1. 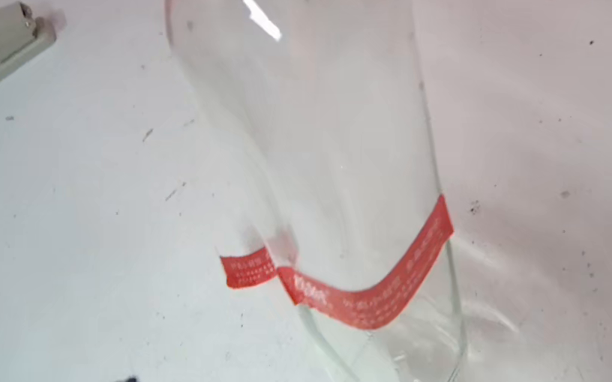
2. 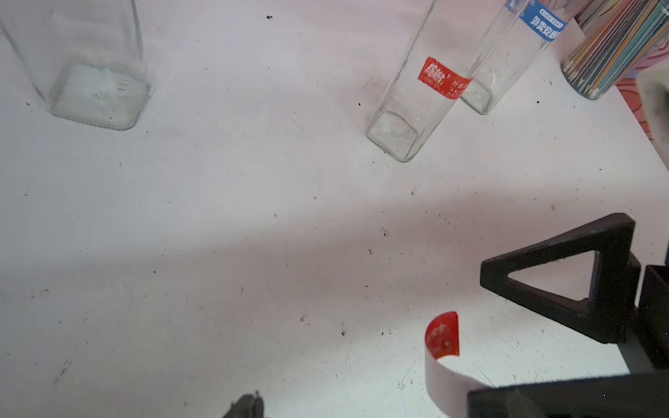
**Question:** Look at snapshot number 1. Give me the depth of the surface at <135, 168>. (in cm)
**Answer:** 39.9

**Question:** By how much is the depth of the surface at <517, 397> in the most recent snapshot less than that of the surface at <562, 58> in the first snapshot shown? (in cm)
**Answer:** 22.6

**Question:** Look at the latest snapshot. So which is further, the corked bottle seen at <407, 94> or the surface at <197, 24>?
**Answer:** surface at <197, 24>

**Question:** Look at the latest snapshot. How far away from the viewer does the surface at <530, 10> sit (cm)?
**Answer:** 30.5

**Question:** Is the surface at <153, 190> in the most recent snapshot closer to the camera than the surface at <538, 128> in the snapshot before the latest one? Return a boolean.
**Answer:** true

